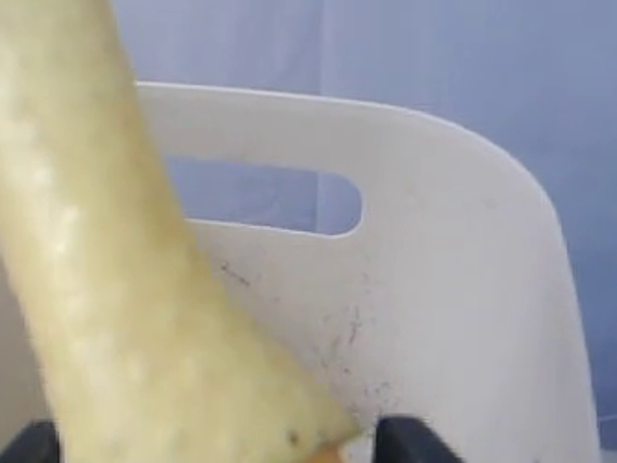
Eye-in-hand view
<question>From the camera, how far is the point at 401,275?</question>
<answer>30.1 centimetres.</answer>
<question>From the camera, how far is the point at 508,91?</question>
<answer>41.1 centimetres.</answer>
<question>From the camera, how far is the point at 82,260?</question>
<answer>10.8 centimetres.</answer>
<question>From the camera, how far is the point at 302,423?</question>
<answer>10.9 centimetres.</answer>
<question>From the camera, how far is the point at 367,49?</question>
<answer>41.0 centimetres.</answer>
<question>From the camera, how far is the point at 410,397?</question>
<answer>32.4 centimetres.</answer>
